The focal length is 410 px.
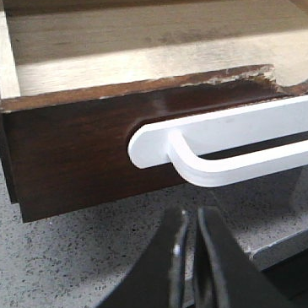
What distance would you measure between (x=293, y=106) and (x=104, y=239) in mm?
196

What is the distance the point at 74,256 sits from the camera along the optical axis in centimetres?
34.2

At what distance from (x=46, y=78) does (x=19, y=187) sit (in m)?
0.13

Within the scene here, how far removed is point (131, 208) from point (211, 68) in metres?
0.14

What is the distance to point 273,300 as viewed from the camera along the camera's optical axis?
72mm

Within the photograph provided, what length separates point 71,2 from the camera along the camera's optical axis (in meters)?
0.38

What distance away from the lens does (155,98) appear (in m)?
0.20

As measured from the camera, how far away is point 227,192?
0.40m

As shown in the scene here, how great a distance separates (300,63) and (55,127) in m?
0.24

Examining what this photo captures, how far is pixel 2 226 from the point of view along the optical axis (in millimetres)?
358

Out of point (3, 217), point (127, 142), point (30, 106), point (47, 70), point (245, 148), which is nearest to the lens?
point (30, 106)

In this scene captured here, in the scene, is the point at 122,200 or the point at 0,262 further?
the point at 122,200

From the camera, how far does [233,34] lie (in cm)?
37.9

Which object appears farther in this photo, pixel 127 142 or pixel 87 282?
pixel 87 282

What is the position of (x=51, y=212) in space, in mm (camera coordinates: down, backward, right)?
(31, -232, -54)

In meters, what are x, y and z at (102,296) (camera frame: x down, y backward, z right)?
(0.103, -0.319, -0.036)

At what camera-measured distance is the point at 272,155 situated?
21.0 centimetres

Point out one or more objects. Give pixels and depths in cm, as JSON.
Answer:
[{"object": "pulled-out drawer", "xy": [77, 163], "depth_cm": 21.2}]
